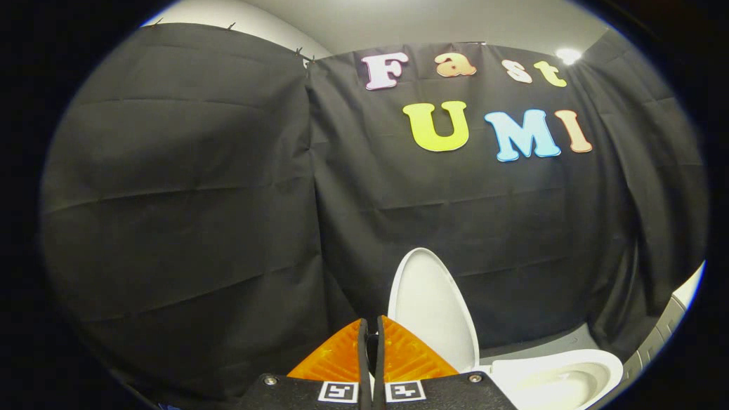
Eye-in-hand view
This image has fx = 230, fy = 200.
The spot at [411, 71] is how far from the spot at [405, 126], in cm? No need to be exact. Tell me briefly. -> Estimated: 48 cm.
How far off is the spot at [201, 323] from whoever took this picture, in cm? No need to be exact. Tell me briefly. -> It's 44 cm away.
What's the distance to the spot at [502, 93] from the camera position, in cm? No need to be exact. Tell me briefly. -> Around 98 cm.
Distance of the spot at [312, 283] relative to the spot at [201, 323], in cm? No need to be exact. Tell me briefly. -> Somewhere around 49 cm.
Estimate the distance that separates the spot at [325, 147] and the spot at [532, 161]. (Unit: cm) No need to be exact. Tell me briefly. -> Around 104 cm.
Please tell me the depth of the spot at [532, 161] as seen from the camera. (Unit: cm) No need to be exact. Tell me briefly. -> Roughly 91 cm from the viewpoint.
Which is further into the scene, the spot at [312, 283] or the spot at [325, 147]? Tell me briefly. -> The spot at [325, 147] is the more distant one.
